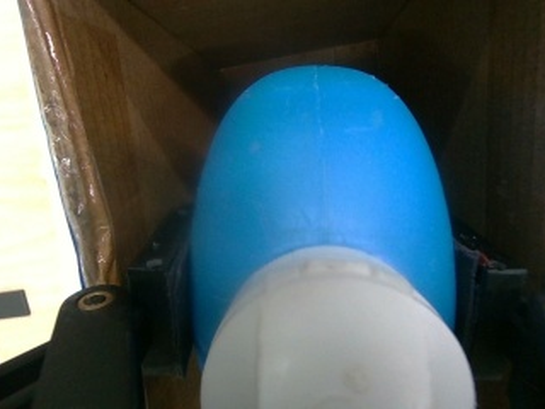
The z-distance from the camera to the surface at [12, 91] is 24.1 centimeters.
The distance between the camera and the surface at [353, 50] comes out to 21.3 centimeters.
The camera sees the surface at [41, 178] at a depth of 24.9 centimeters.
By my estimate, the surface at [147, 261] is 7.1 centimeters from the camera.
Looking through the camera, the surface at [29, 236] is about 25.7 centimeters away.
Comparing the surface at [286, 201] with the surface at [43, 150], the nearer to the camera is the surface at [286, 201].
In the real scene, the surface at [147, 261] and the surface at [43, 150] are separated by 22.3 centimeters, point to point.
